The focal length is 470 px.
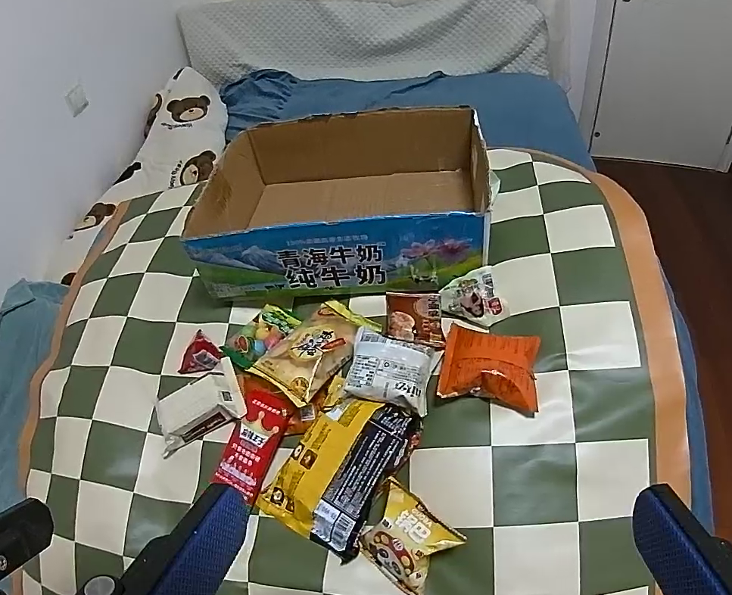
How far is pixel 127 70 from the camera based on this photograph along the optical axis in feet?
3.25

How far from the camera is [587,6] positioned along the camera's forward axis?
1.38 m

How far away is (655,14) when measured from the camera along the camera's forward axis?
4.350 feet

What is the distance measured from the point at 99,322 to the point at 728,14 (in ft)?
7.29

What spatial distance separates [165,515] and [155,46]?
3.961 ft

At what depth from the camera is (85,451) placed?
0.45 metres

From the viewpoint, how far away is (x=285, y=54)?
1.65 metres

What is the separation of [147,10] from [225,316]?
1.03 m

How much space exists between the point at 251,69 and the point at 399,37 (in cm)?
57.7

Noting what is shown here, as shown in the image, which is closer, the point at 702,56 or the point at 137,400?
the point at 137,400

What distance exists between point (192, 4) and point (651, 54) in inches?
66.48

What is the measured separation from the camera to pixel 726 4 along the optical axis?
117.3 cm

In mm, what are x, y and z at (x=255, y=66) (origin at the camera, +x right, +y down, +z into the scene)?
(-465, -917, 1670)

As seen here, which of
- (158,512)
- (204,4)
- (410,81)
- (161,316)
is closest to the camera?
(158,512)

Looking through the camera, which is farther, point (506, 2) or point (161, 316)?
point (506, 2)

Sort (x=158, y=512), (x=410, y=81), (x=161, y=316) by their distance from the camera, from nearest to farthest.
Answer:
1. (x=158, y=512)
2. (x=161, y=316)
3. (x=410, y=81)

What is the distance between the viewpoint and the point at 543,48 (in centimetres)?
151.8

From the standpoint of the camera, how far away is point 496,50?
1.56 metres

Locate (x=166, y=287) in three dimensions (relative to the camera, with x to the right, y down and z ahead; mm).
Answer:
(-270, -19, 594)

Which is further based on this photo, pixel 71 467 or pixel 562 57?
pixel 562 57

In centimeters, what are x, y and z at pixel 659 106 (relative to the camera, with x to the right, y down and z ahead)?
(120.5, -87.2, 160.7)

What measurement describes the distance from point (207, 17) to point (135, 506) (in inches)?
58.58

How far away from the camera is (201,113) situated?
137.3cm
